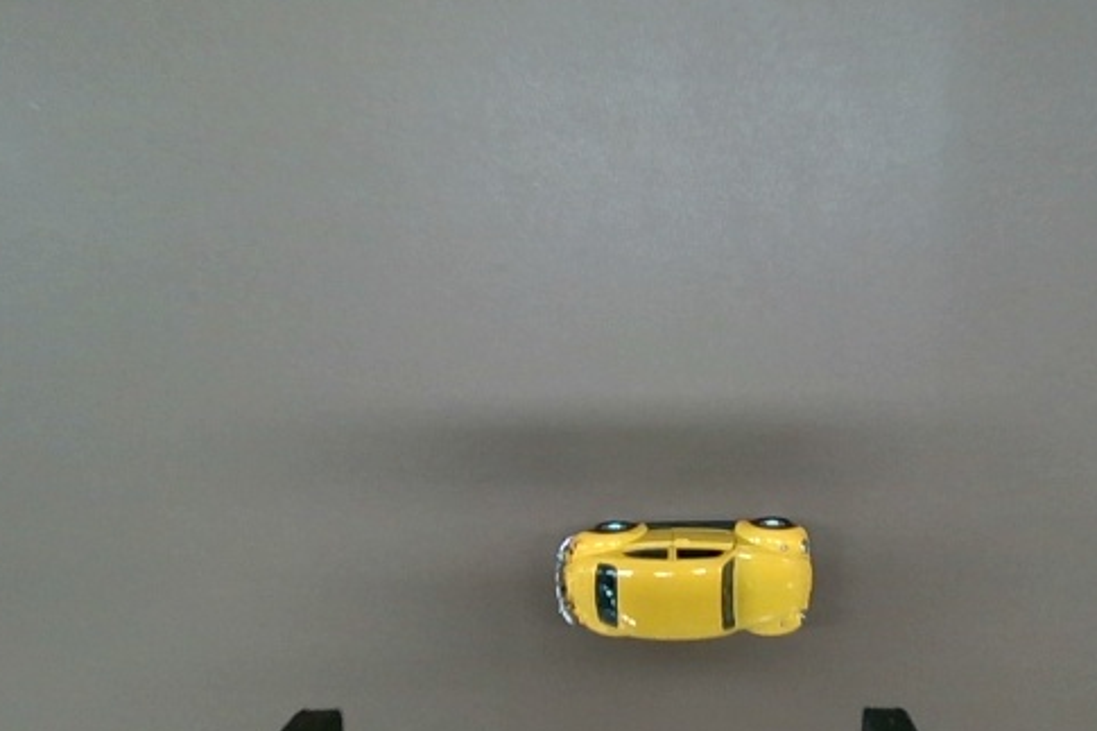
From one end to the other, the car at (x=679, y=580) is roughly 4 in.
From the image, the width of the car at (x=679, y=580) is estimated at 2 in.
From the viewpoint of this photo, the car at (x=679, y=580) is 14 in away.
